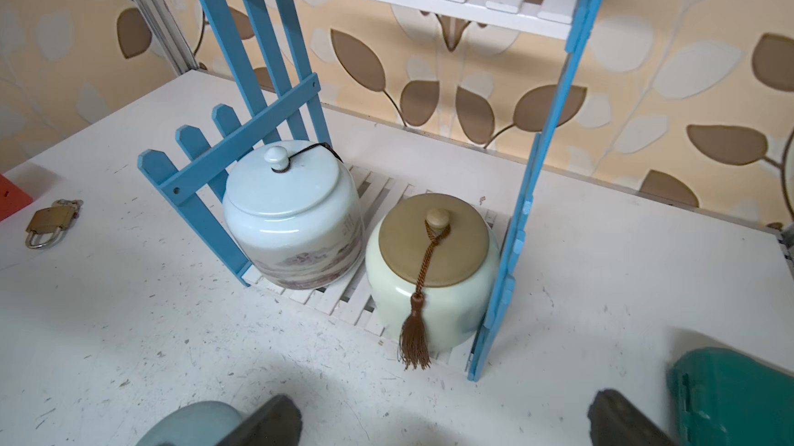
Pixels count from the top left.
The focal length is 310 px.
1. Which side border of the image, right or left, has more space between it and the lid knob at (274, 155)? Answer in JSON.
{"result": "right"}
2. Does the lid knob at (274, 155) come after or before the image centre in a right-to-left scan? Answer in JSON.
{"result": "after"}
